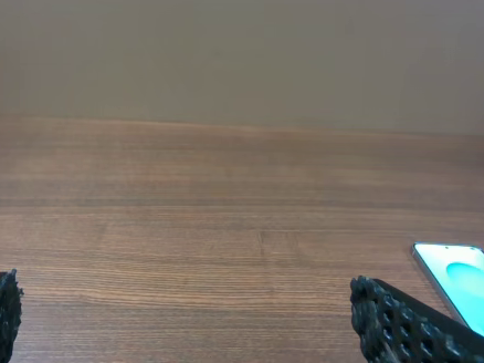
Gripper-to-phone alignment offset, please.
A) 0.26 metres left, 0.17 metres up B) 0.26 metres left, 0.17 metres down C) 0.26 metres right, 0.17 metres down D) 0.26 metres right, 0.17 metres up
C
